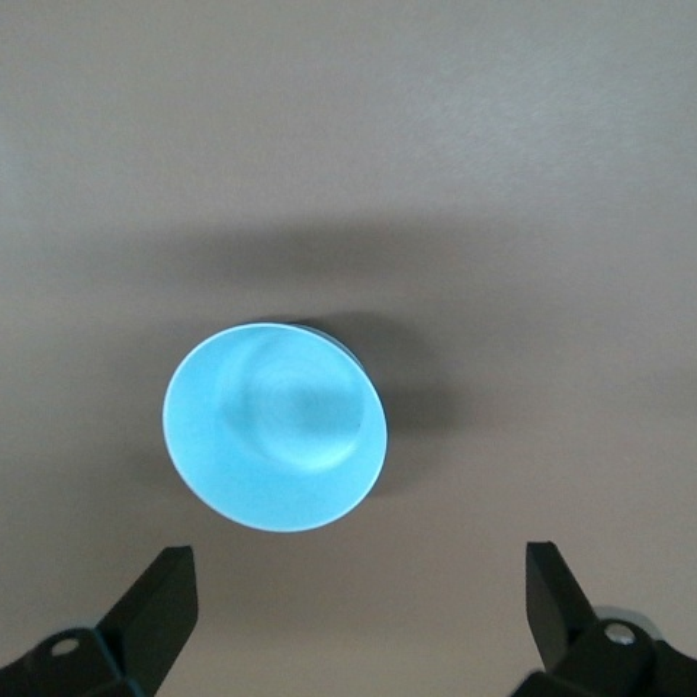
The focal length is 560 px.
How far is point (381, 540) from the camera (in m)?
0.369
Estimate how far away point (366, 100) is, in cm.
29.3
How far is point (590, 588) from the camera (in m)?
0.370
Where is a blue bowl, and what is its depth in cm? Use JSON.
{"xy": [273, 417], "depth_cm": 34.6}
